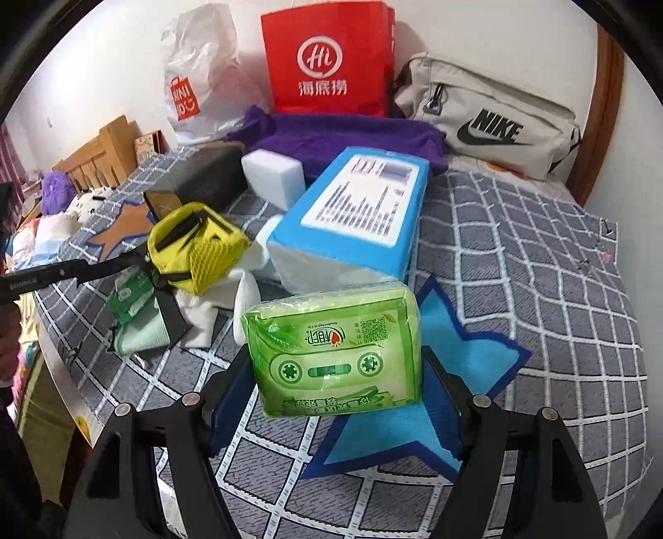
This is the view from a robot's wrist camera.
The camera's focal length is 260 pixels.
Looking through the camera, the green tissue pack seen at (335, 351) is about 95 millimeters away.
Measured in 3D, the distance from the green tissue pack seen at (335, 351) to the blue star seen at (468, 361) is 108 millimeters.
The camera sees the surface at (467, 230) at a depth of 235 millimeters.
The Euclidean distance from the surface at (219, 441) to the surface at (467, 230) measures 263 millimeters.
